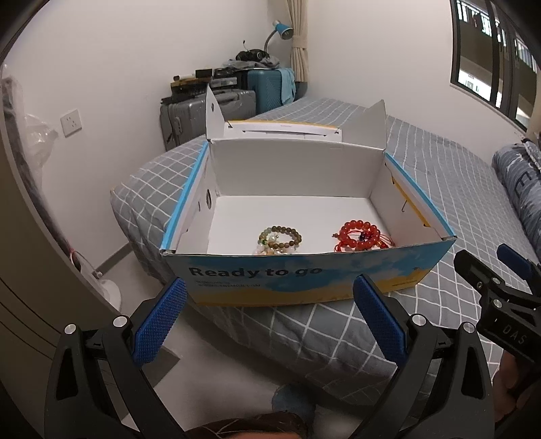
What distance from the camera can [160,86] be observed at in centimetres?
72.7

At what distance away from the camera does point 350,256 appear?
0.576 feet

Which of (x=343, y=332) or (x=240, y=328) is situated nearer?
(x=343, y=332)

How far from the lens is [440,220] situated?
215mm

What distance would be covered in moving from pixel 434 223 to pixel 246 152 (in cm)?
32.0

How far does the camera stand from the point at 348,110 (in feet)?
3.440

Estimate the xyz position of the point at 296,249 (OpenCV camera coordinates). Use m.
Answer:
(0.042, 0.042, 0.316)

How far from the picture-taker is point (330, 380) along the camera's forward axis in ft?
0.849

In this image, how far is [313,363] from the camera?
0.827 ft

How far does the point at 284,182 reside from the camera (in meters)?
0.390

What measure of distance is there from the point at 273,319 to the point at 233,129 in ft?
1.609

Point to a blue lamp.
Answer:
(282,28)

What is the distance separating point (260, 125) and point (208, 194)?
309mm

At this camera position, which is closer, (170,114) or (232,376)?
(232,376)

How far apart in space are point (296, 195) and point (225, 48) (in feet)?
3.629

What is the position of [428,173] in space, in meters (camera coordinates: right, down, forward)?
(0.610, -0.185, 0.609)

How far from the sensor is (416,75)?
77.1cm

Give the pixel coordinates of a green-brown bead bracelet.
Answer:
(280, 238)

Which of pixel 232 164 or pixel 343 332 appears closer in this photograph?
pixel 343 332
